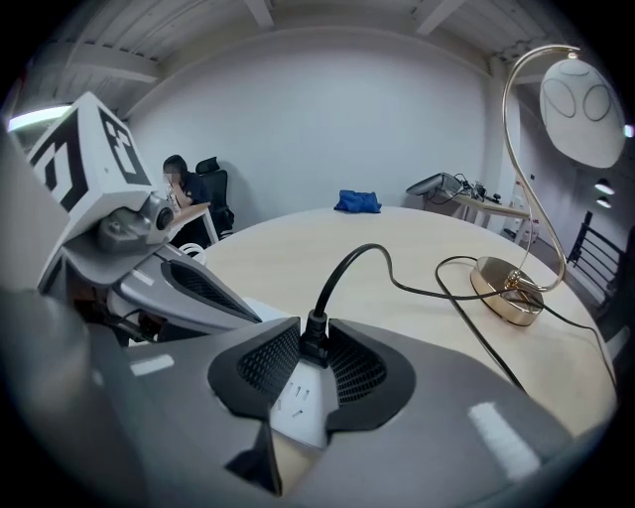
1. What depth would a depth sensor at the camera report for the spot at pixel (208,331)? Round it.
7 cm
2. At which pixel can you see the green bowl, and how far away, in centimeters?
no green bowl in view
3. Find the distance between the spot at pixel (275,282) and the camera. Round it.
22 cm
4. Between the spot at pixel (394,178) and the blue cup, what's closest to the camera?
not visible
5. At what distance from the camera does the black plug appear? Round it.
10 cm
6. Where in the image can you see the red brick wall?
not found
